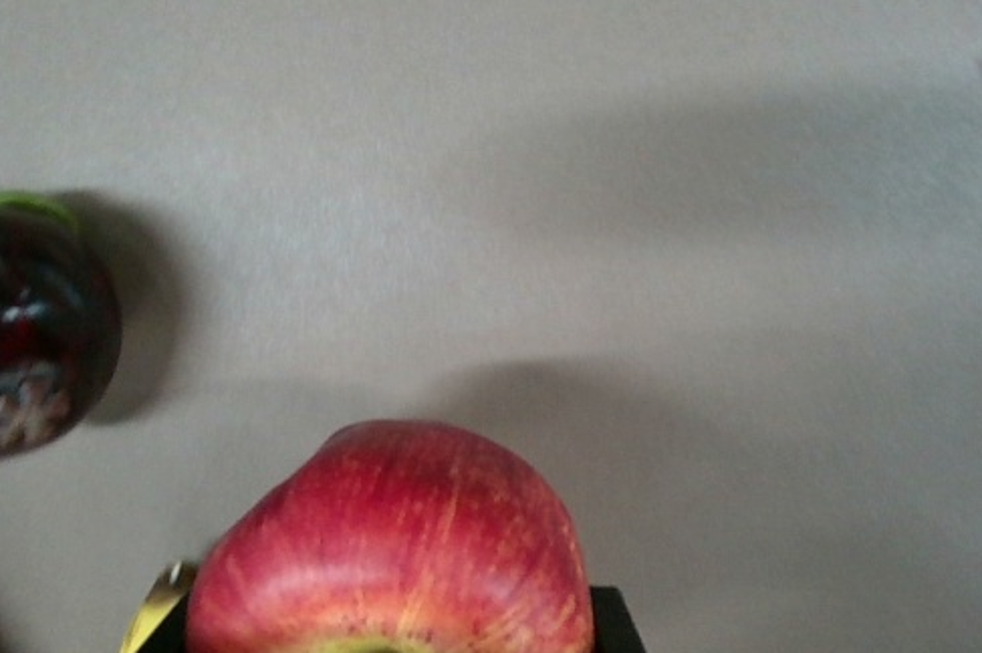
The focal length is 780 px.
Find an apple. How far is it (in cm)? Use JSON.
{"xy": [390, 625], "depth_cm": 11.4}
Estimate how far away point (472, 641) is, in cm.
11.4
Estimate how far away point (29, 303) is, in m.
0.167
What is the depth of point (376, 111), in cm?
18.9
